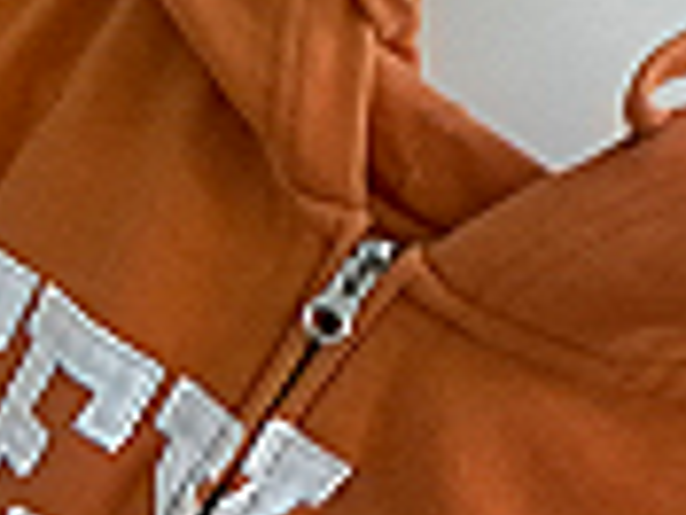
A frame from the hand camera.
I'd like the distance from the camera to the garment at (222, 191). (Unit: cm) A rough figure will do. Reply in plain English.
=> Estimated at 20 centimetres.
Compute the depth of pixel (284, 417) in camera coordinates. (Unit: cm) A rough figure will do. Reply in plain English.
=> 19 centimetres or so.
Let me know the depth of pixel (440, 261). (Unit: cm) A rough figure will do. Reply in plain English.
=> Around 19 centimetres.
